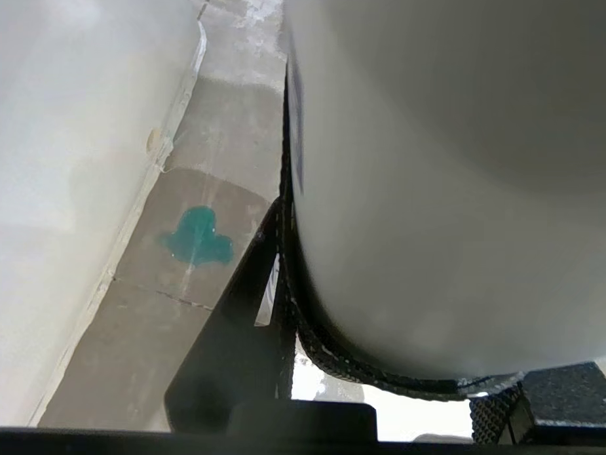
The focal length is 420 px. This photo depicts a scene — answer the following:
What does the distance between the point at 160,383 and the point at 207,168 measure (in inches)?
6.58

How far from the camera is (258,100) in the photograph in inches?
15.09

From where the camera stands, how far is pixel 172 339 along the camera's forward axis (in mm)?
311

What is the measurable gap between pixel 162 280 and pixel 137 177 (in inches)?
3.31

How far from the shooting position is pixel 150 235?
1.077 feet

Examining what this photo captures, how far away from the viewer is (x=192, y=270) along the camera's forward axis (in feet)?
1.071

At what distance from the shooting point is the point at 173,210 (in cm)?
33.8

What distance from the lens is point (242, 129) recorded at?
0.371 m

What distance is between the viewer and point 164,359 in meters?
0.306

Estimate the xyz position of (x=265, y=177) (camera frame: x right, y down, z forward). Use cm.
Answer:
(-3.1, -4.3, 36.2)

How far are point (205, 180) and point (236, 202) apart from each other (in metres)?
0.031

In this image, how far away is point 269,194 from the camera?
1.174ft

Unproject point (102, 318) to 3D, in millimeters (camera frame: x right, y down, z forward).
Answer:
(-139, 63, 305)

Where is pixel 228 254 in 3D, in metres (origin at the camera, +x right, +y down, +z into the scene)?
(-0.058, 0.021, 0.335)

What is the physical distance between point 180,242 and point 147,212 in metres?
0.034
